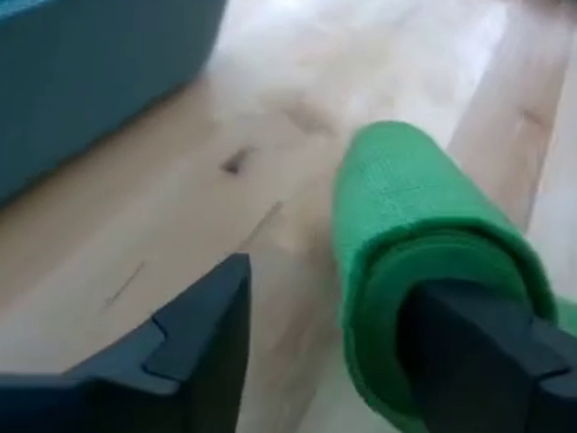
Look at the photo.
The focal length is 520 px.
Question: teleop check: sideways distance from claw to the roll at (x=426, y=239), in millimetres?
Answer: right: 18 millimetres

